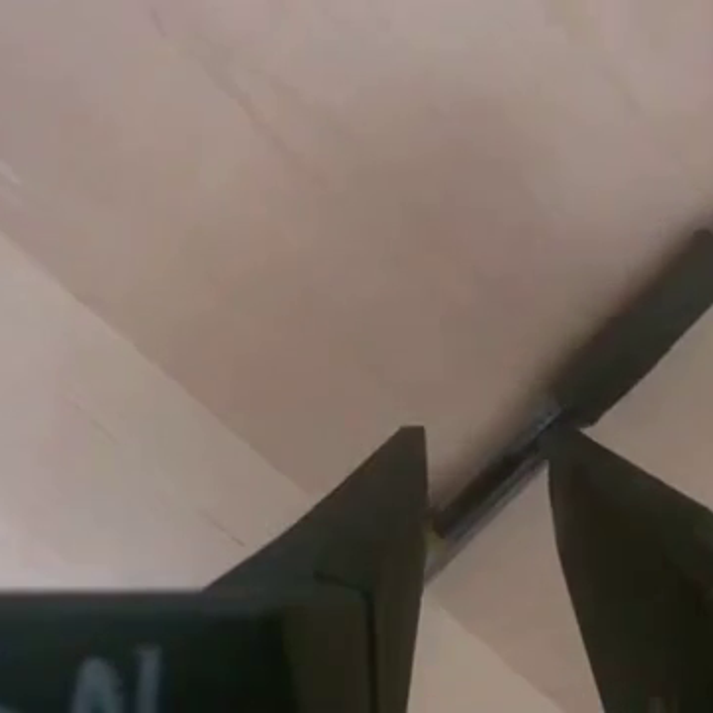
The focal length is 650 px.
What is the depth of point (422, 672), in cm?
14.0
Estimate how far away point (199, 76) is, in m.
0.106
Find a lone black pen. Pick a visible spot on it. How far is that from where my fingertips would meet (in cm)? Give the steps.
Where the fingertips would meet: pixel (499, 465), depth ≈ 10.9 cm
Lone black pen: pixel (628, 361), depth ≈ 11.7 cm
Ahead = object depth - fingertip depth = 11.7 - 10.9 = 0.8 cm
Right of the fingertips ≈ 2.4 cm
Down from the fingertips ≈ -1.8 cm
Distance = sqrt(ahead^2 + right^2 + down^2) = sqrt(0.8^2 + 2.4^2 + (-1.8)^2) = 3.1 cm
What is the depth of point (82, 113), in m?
0.108
